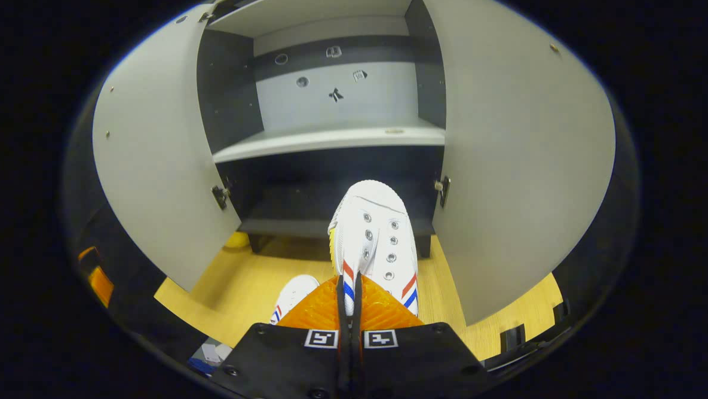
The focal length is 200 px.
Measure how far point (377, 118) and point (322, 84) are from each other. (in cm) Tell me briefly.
Straight-line distance, point (377, 118) to point (322, 84): 20.3 centimeters.
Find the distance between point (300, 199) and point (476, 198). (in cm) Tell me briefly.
distance from point (300, 199) to point (476, 198) is roughly 40.9 centimeters
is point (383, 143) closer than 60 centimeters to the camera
Yes.
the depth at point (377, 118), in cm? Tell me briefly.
Relative to the camera, point (377, 118) sits at a depth of 51.4 centimeters.
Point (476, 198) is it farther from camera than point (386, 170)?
No.
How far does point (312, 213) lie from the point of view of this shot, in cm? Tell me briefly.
The range from the camera to point (312, 213) is 42.8 centimeters.
